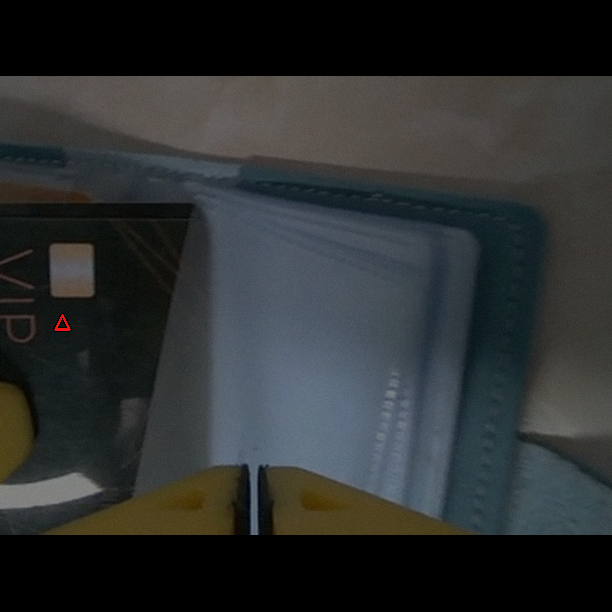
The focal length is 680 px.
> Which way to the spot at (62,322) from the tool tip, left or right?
left
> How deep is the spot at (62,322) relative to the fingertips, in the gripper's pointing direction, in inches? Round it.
2 inches from the fingertips.
